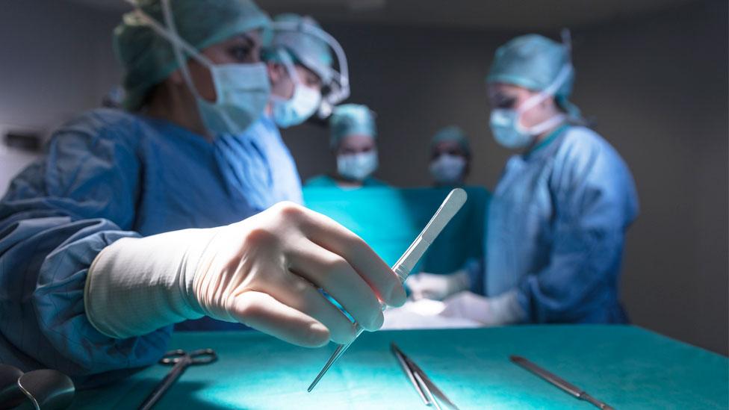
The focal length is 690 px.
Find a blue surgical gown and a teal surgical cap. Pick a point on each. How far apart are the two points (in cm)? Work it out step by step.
Blue surgical gown: at (562, 229), depth ≈ 154.4 cm
Teal surgical cap: at (534, 67), depth ≈ 165.7 cm
Gap across the image ≈ 38.9 cm
Depth gap = 165.7 - 154.4 = 11.3 cm
Distance = √(gap across the image² + depth gap²) = √(38.9² + 11.3²) = 40.5 cm
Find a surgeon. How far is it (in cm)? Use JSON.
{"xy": [282, 110], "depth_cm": 150.1}
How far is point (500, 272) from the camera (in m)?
1.592
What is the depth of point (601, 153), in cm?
159.3
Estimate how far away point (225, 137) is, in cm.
141.6
